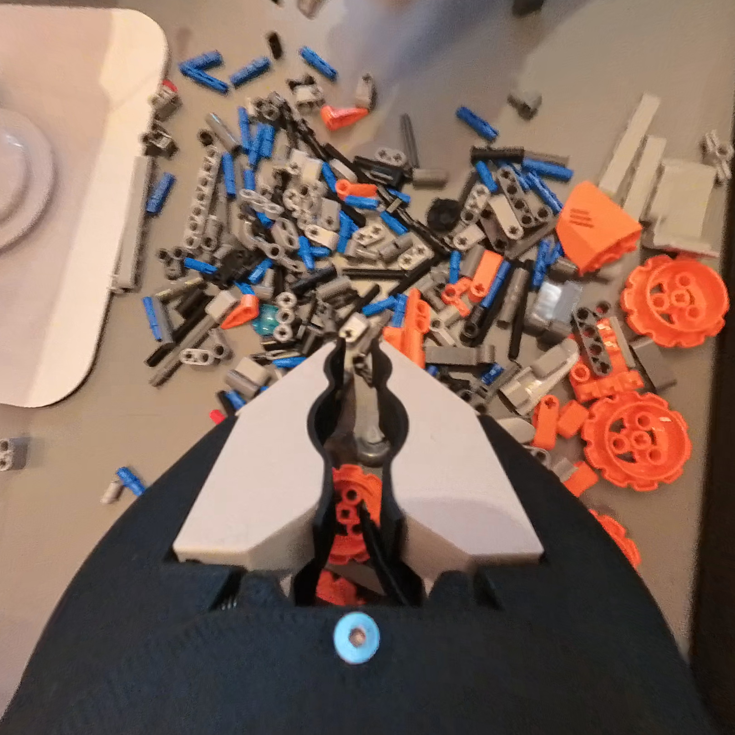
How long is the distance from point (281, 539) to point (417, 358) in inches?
4.26

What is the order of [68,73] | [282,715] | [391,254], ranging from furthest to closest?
[68,73] → [391,254] → [282,715]

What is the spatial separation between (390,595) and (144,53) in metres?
0.305

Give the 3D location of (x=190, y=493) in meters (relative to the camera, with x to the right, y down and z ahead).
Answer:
(-0.036, 0.026, 0.072)

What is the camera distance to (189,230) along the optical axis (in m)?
0.183

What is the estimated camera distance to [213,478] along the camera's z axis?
7.5cm

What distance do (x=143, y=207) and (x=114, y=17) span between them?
0.402ft

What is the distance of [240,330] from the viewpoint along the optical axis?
0.593 ft

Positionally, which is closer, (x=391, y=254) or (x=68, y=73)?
(x=391, y=254)

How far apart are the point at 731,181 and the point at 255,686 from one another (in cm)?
25.6

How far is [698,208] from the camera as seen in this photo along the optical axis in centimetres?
17.3

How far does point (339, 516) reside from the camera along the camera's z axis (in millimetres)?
150

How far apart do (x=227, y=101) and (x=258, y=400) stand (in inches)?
7.49

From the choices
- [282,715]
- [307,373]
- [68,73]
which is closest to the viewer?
[282,715]

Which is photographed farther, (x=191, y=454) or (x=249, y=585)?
(x=191, y=454)

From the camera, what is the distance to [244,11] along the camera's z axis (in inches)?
8.38

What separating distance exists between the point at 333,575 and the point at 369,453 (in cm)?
5.3

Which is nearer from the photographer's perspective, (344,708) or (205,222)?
(344,708)

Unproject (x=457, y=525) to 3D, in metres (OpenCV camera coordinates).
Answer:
(0.017, 0.030, 0.067)

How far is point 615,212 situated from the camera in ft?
0.522

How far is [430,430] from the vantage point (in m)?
0.090

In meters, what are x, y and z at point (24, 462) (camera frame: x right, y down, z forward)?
(-0.169, 0.047, 0.175)

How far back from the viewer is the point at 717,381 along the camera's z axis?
0.527 ft
